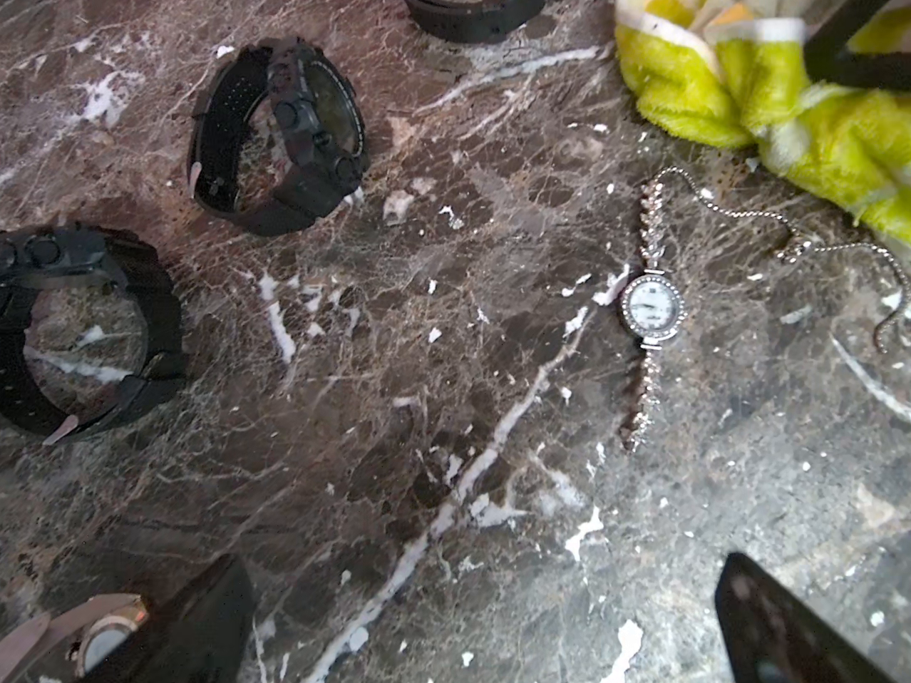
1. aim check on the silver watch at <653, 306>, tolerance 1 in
No.
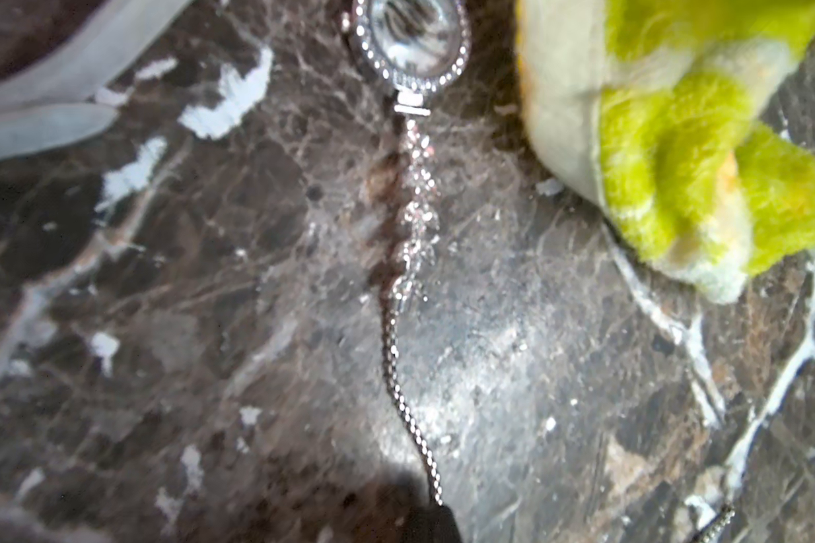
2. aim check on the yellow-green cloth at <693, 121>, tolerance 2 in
No.
